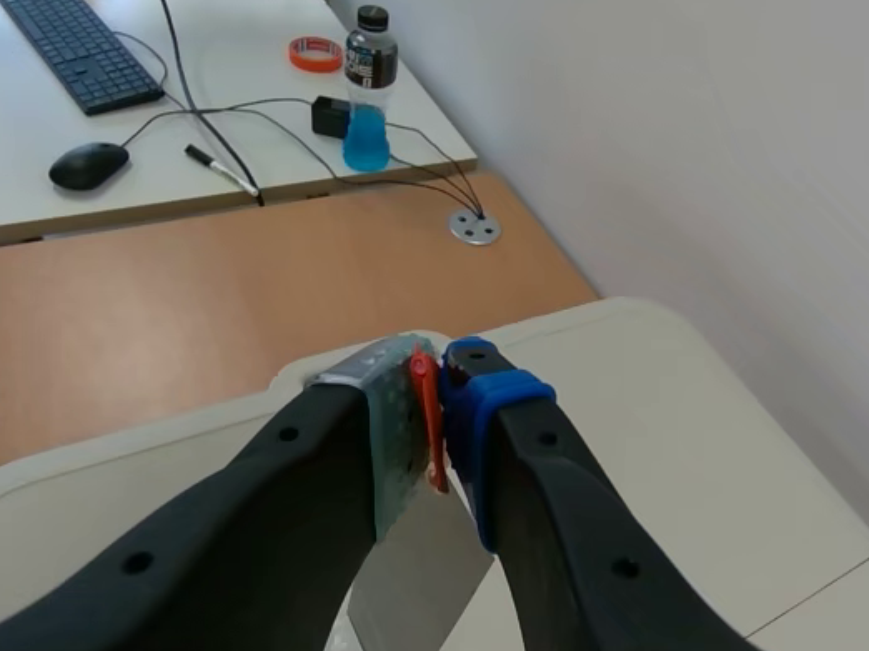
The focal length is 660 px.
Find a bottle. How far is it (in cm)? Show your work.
Location: (370, 67)
Edge pixels: (369, 170), (372, 6)
Apparent size = sqrt((372 - 369)**2 + (170 - 6)**2) = 164 px
Real size ~ 22.5 cm
Depth = focal length * real size / apparent size = 660 * 22.5 / 164 = 90.5 cm
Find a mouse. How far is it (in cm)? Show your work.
Location: (85, 167)
Edge pixels: (56, 182), (124, 148)
Apparent size = sqrt((124 - 56)**2 + (182 - 148)**2) = 76 px
Real size ~ 9.6 cm
Depth = focal length * real size / apparent size = 660 * 9.6 / 76 = 83.4 cm
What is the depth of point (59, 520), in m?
0.354
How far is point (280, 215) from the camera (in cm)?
87.5
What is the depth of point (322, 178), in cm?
92.6
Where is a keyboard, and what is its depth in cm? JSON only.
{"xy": [85, 57], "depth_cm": 97.9}
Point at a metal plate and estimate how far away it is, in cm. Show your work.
Location: (470, 228)
Edge pixels: (450, 227), (500, 227)
Apparent size = 500 - 450 = 50 px
Real size ~ 7.3 cm
Depth = focal length * real size / apparent size = 660 * 7.3 / 50 = 96.4 cm
